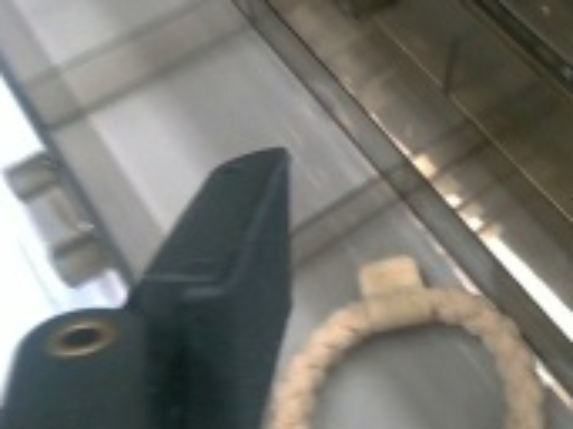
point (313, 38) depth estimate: 0.206 metres
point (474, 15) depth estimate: 0.131 metres
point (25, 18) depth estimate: 0.219 metres
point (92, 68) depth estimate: 0.209 metres
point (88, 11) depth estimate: 0.220 metres
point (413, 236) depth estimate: 0.177 metres
